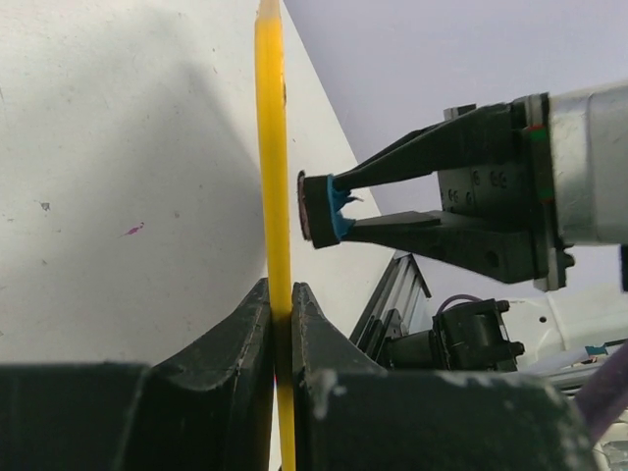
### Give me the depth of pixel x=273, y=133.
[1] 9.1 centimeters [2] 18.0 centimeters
[1]

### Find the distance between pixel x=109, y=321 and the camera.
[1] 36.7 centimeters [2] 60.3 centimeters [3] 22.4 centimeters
[3]

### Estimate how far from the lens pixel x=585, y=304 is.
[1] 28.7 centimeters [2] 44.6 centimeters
[2]

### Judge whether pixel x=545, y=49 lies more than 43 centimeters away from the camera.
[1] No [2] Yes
[2]

